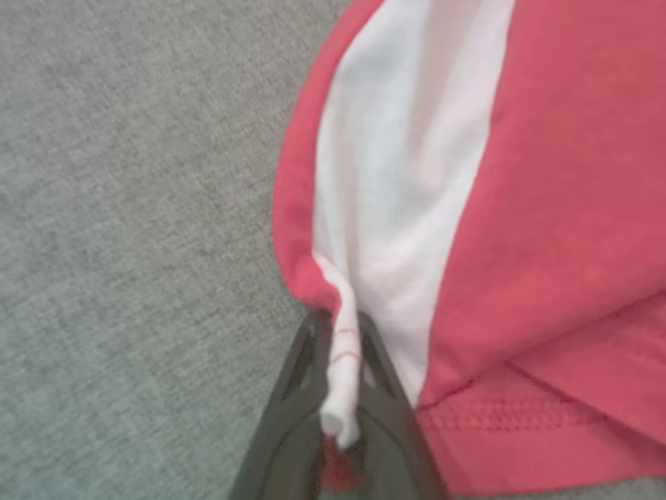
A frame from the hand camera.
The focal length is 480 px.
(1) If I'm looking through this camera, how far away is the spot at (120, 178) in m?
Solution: Measured from the camera, the spot at (120, 178) is 0.096 m away.
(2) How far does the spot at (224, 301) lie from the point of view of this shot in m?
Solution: The spot at (224, 301) lies at roughly 0.089 m from the camera.
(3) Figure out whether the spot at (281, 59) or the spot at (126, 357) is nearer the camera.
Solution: Between the spot at (126, 357) and the spot at (281, 59), the lens is nearest to the spot at (126, 357).
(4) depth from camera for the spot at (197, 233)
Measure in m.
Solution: In camera coordinates, the spot at (197, 233) has a depth of 0.094 m.
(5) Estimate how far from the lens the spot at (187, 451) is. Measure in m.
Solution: Seen from the camera, the spot at (187, 451) lies at a depth of 0.079 m.
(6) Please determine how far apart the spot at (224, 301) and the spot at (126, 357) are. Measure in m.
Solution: Taking depth into account, the spot at (224, 301) and the spot at (126, 357) are 0.019 m apart.
